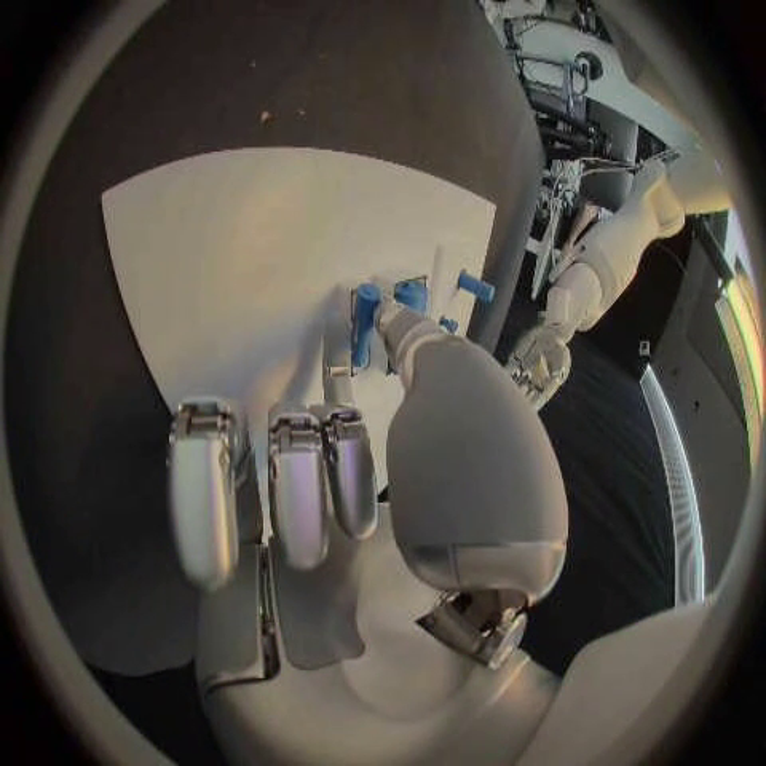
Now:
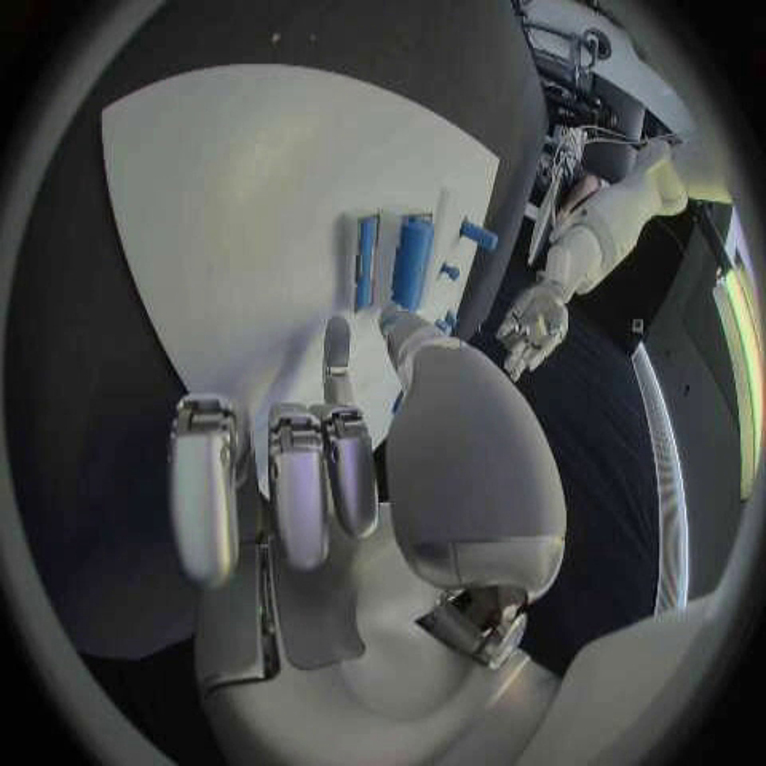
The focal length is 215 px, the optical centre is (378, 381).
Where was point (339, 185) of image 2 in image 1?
[332, 259]
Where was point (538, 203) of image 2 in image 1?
[539, 237]
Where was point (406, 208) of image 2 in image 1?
[399, 274]
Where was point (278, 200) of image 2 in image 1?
[273, 279]
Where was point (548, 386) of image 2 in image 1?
[558, 424]
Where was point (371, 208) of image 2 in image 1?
[364, 274]
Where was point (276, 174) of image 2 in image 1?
[270, 255]
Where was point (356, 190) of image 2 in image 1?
[349, 261]
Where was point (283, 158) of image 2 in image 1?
[276, 239]
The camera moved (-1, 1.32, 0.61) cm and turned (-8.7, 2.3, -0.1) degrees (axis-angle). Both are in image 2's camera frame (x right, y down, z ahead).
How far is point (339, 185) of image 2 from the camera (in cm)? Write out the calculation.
Match in image 1: (332, 259)
Lens distortion: too large to triangulate
Estimated depth ≈ 10.3 cm
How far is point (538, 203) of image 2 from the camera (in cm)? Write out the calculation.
Match in image 1: (539, 237)
Lens distortion: too large to triangulate
Estimated depth ≈ 101.8 cm
